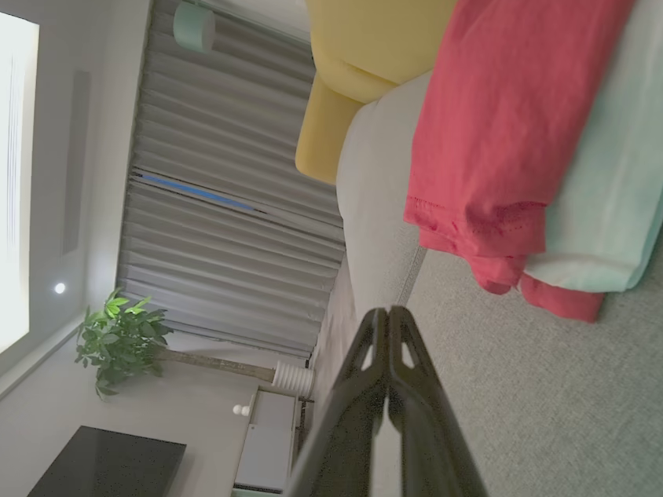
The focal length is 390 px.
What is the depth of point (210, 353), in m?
3.785
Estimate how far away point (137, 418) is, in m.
2.917
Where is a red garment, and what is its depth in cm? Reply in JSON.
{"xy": [535, 27], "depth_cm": 15.9}
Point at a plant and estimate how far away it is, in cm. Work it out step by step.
Pixel: (122, 345)
Edges: (76, 357), (162, 322)
Apparent size = √((162 - 76)² + (357 - 322)²) = 93 px
True size ≈ 73.4 cm
Distance = focal length × true size / apparent size = 390 × 73.4 / 93 = 307.8 cm
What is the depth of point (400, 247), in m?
0.622
